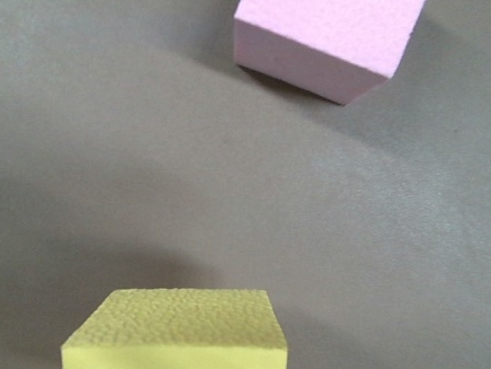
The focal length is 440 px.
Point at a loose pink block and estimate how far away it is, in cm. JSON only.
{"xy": [336, 20], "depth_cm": 15.4}
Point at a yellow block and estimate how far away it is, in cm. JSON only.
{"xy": [176, 365], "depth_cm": 11.0}
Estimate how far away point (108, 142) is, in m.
0.22
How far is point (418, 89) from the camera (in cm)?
21.4
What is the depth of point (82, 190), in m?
0.22
